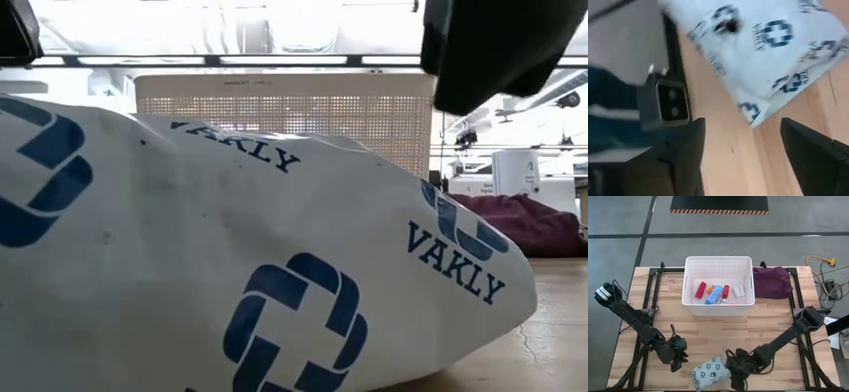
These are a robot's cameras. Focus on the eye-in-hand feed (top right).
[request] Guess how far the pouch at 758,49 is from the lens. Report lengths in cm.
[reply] 13.8 centimetres
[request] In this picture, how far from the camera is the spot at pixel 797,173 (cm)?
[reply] 8.5 centimetres
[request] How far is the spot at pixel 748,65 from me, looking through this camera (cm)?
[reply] 14.2 centimetres
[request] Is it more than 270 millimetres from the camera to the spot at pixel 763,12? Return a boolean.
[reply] False
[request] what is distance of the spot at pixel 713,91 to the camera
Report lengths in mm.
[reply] 198 millimetres
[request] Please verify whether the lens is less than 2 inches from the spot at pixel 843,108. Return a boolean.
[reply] False
